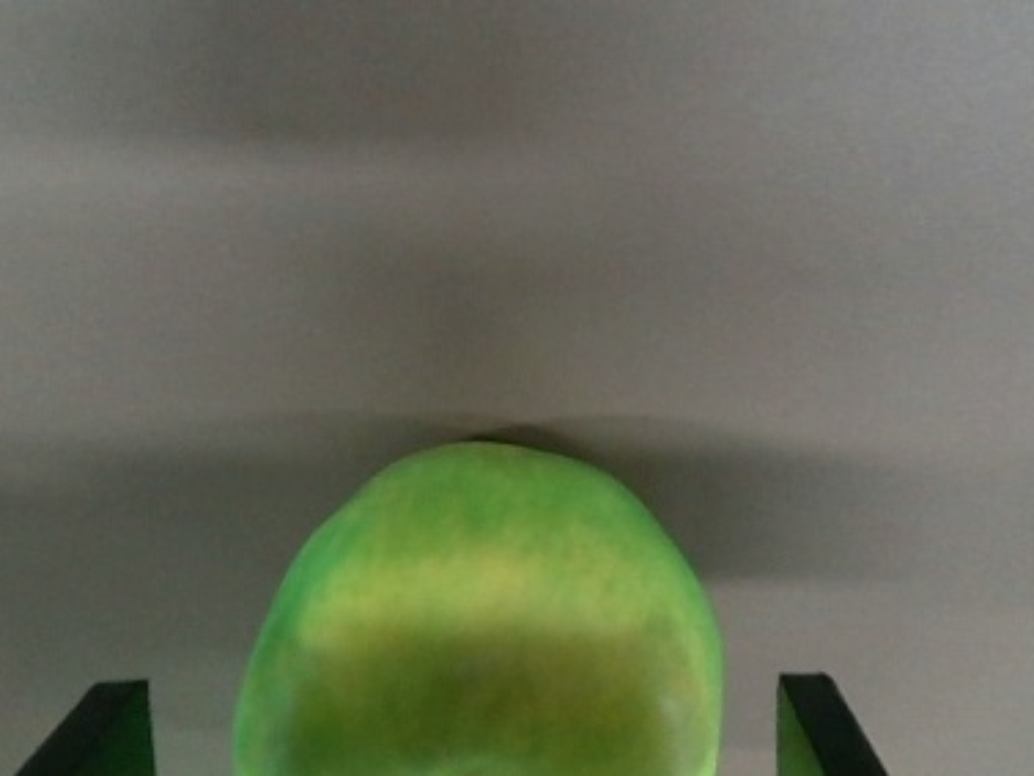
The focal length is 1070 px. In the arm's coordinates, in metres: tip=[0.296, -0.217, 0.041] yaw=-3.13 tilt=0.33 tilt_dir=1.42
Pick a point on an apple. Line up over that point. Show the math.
Apple: pixel (481, 703)
Going straight down, the gripper lands at: (465, 697)
Gap right in the picture ≈ 0.004 m
Gap up in the picture ≈ 0.010 m
Picture right, in the arm's axes = (cos(yaw), sin(yaw)) = (cos(-3.13), sin(-3.13)) = (-1.000, -0.012)
Picture up, in the arm's axes = (-sin(yaw), cos(yaw)) = (0.012, -1.000)
Move = gap right × picture right + gap up × picture up = 0.004 × (-1.000, -0.012) + 0.010 × (0.012, -1.000) = (-0.004, -0.010) m
New position = tip + move = (0.296, -0.217) + (-0.004, -0.010) = (0.292, -0.227) m
Distance to move = √((-0.004)² + (-0.010)²) = 0.011 m
Lined up before moving (within 0.02 m)? 0.011 < 0.02, so yes
